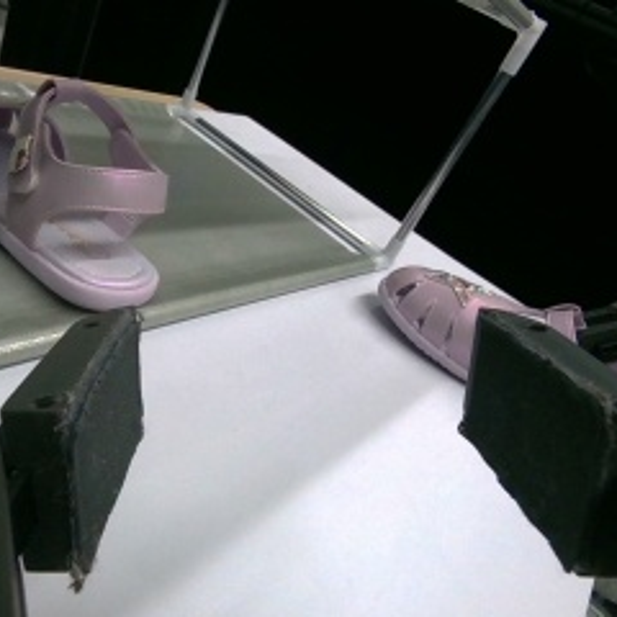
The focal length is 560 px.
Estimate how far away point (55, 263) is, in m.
0.236
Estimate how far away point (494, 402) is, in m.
0.092
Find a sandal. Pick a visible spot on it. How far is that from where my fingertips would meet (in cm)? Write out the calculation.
Where the fingertips would meet: pixel (304, 345), depth ≈ 11.4 cm
Sandal: pixel (62, 209), depth ≈ 22.3 cm
Ahead = object depth − fingertip depth = 22.3 − 11.4 = 10.9 cm
Right of the fingertips ≈ -8.7 cm
Down from the fingertips ≈ -4.7 cm
Straight-line distance = √(ahead² + right² + down²) = √(10.9² + (-8.7)² + (-4.7)²) = 14.7 cm
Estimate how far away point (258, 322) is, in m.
0.307
